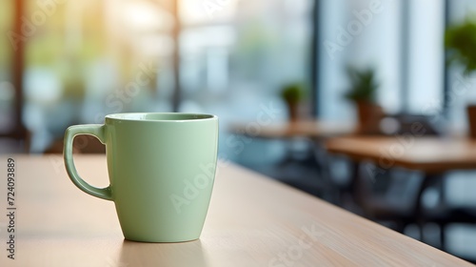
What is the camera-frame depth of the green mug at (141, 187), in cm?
72.8
